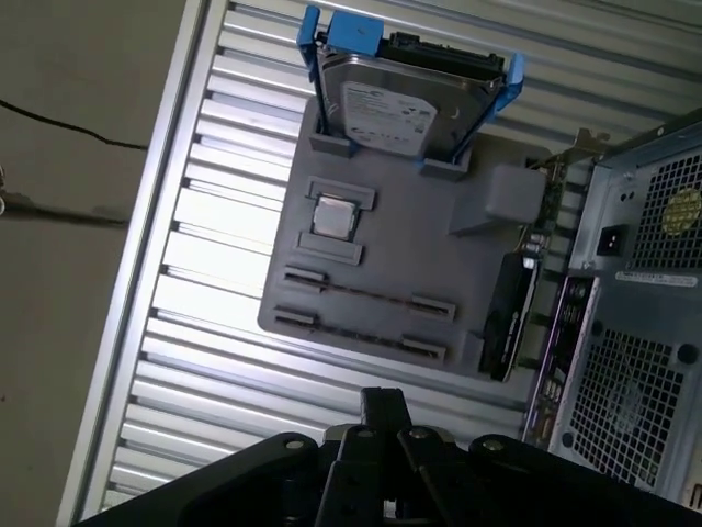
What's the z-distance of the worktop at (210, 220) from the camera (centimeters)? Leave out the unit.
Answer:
37.8
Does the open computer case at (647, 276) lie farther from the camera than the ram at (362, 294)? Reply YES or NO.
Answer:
NO
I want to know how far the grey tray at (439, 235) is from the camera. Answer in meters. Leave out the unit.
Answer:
0.369
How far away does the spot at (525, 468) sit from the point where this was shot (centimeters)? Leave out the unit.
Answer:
9.7
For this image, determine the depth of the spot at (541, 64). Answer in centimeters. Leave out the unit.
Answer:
37.4
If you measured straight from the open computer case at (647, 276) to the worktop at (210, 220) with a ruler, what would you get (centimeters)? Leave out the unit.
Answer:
33.0
